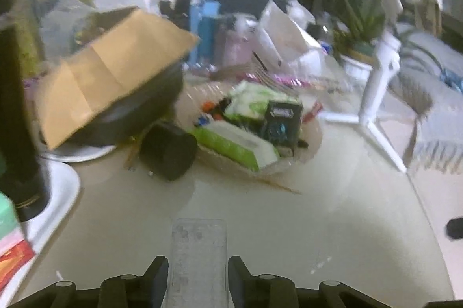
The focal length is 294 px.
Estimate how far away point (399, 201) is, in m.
0.339
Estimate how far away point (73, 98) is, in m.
0.282
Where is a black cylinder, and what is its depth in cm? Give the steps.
Location: (168, 151)
Edges: (154, 174), (180, 128)
Size in pixels = √((180 - 154)² + (174 - 128)²) = 53 px
Actual size ≈ 5.8 cm
Distance from the camera = focal length × actual size / size in pixels = 294 × 5.8 / 53 = 32.2 cm
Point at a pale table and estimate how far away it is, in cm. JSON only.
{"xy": [339, 210], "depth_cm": 31.7}
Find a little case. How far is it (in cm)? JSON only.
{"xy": [198, 272], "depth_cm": 14.8}
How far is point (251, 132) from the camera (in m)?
0.392
